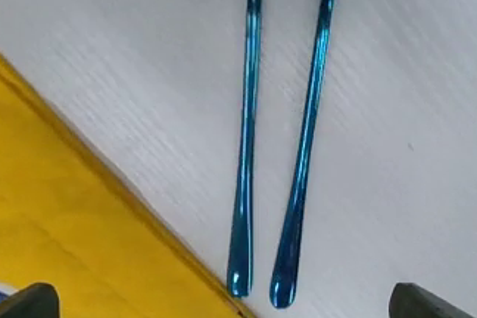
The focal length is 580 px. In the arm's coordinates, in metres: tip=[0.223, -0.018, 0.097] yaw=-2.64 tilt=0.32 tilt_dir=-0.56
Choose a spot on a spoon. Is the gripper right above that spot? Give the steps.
Spoon: at (249, 118)
Going straight down, the gripper lands at: (260, 143)
Offset right in the image ≈ -0.004 m
Offset up in the image ≈ 0.010 m
Image right, in the arm's axes = (cos(yaw), sin(yaw)) = (cos(-2.64), sin(-2.64)) = (-0.877, -0.481)
Image up, in the arm's axes = (-sin(yaw), cos(yaw)) = (0.481, -0.877)
Move = offset right · image right + offset up · image up = -0.004 · (-0.877, -0.481) + 0.010 · (0.481, -0.877) = (0.008, -0.007) m
Target = tip + move = (0.223, -0.018) + (0.008, -0.007) = (0.231, -0.025) m
Distance to move = √(0.008² + (-0.007)²) = 0.011 m
Lined up (within 0.02 m)? 0.011 < 0.02, so yes
